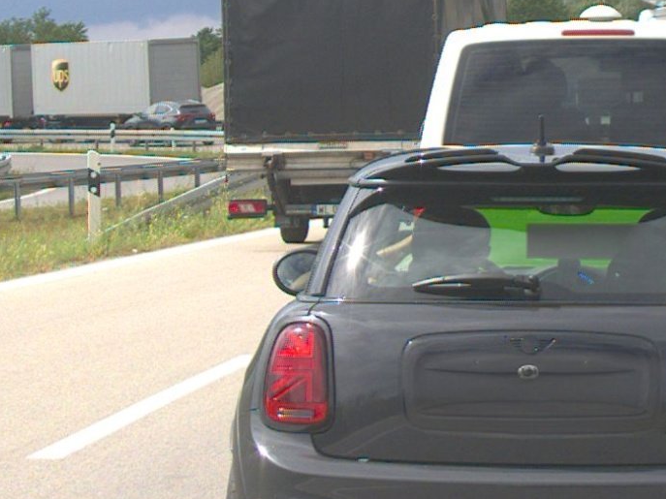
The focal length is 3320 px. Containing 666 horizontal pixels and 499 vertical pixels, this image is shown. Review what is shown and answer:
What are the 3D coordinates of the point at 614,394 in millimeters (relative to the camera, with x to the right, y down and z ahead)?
(745, 381, 8823)

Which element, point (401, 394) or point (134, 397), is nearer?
point (401, 394)

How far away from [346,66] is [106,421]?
708 inches

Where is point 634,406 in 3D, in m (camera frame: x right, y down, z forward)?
(0.80, 0.41, 8.83)

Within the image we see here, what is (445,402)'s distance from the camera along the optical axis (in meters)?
8.77

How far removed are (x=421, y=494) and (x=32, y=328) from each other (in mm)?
14573

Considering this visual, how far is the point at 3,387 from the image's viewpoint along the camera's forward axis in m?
18.4

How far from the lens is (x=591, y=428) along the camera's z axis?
892 cm

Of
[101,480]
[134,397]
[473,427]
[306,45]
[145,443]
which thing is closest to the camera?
[473,427]

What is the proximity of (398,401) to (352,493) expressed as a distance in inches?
10.7

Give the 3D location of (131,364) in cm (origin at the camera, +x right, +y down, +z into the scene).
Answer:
(-120, 68, 1980)

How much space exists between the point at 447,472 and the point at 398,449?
0.14m

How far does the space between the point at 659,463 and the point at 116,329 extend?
570 inches

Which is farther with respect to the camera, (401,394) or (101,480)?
(101,480)

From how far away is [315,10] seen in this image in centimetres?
3420

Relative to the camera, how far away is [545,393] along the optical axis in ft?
29.1

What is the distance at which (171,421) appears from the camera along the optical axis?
16243mm

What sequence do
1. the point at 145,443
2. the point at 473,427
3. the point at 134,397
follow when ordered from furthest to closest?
the point at 134,397 → the point at 145,443 → the point at 473,427

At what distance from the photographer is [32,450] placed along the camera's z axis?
49.2 feet

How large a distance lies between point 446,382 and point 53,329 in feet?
47.5

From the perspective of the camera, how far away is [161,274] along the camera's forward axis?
3000 centimetres

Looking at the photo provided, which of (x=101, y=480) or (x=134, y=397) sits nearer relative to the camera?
(x=101, y=480)

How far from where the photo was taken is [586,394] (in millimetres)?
8759
